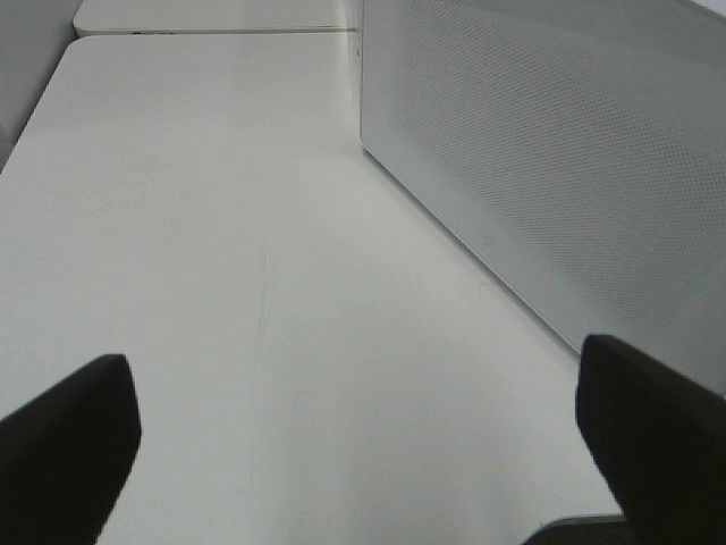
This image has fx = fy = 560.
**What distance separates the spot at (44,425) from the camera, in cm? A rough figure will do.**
9 cm.

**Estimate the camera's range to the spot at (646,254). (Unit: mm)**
Depth: 308 mm.

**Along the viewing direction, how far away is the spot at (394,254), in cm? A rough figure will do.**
46 cm.

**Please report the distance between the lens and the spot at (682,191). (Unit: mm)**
275 mm or so.

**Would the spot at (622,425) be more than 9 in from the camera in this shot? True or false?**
false

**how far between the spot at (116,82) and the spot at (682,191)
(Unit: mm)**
Looks like 569 mm.

